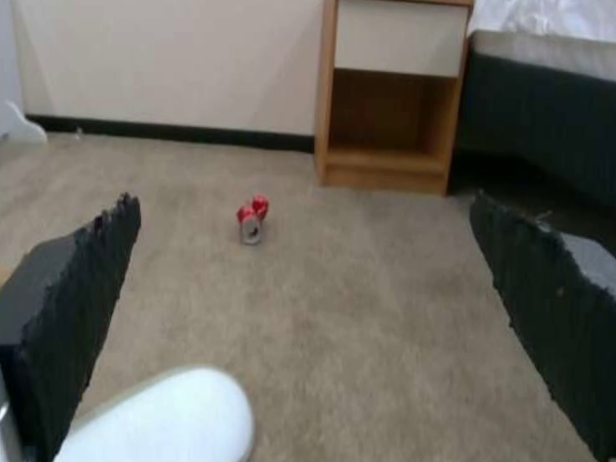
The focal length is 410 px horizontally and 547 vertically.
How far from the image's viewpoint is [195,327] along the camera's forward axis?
0.68 m

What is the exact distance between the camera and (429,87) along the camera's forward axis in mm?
1430

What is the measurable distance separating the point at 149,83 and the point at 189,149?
0.805 ft

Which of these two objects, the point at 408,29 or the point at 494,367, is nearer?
the point at 494,367

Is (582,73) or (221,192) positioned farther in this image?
(221,192)

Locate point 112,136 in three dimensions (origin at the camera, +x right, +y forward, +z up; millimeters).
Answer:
(-758, 1507, 274)

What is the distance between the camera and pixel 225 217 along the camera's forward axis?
3.413 ft

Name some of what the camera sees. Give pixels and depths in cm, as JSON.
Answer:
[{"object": "light wooden nightstand", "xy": [391, 90], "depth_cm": 150.2}]

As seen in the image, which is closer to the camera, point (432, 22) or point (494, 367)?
point (494, 367)

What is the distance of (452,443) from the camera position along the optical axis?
1.831 feet

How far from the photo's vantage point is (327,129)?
4.111 ft

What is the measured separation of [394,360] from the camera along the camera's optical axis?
67.6 cm

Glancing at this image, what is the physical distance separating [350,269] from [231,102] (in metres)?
0.85

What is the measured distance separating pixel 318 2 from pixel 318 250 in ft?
2.62

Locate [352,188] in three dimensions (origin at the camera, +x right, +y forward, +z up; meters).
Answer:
(0.136, 1.296, 0.102)

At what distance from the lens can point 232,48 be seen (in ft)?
4.78

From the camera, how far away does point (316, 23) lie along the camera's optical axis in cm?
145.1

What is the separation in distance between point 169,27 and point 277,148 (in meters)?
0.52
